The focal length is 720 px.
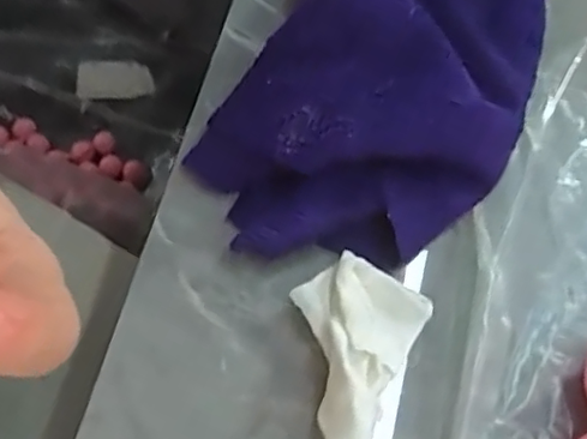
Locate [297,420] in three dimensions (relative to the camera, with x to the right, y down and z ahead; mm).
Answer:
(1, 59, 209)

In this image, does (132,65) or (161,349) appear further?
(132,65)

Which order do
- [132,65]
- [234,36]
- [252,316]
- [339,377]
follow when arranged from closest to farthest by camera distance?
[339,377] → [252,316] → [234,36] → [132,65]

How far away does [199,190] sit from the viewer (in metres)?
0.234

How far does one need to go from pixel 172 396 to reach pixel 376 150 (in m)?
0.096

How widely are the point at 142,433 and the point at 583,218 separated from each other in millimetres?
159

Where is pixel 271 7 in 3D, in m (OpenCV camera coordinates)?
(-0.008, -0.078, 0.263)

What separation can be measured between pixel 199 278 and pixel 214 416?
0.042 m

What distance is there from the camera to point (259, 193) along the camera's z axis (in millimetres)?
225

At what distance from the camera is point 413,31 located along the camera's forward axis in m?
0.223

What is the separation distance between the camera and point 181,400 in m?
0.209

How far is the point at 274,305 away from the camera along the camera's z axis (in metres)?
0.221

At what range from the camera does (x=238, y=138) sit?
22.6 centimetres

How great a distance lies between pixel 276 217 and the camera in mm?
224

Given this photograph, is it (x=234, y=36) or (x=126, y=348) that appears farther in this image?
(x=234, y=36)

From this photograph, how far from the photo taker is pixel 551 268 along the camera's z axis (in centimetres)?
23.4

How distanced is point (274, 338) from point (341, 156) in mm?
59

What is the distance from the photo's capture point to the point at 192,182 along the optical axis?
0.234 m

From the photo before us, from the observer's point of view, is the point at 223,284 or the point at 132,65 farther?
the point at 132,65

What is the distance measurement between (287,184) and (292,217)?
1.1 centimetres

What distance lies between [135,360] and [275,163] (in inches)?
2.88

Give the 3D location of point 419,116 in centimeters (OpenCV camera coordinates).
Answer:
(3.8, -3.1, 21.9)

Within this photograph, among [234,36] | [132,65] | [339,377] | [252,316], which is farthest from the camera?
[132,65]
